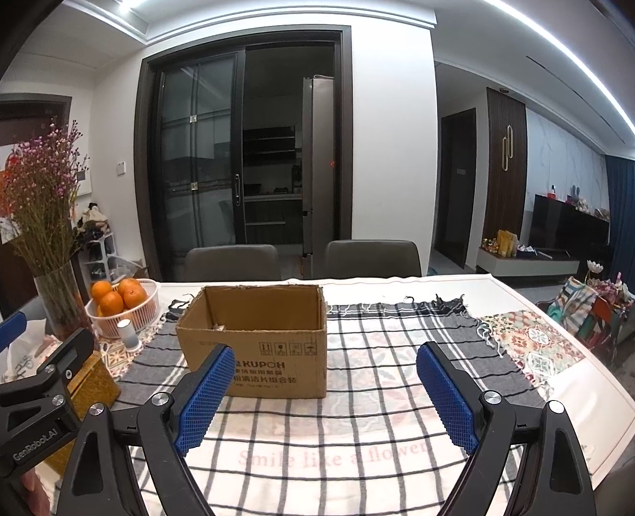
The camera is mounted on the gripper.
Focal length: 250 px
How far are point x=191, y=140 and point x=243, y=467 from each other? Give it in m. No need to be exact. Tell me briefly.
I'd say 1.9m.

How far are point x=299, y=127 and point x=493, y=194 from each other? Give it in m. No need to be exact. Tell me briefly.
I'd say 2.7m.

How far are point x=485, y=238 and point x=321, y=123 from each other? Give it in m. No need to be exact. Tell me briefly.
I'd say 2.2m.

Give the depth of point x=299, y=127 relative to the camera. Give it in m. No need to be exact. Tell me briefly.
Depth: 3.3m.

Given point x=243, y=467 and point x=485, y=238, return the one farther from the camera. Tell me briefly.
I think point x=485, y=238.

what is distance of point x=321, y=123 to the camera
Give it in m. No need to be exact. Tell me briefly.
Approximately 1.6m.

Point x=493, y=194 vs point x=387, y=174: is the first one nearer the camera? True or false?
False.

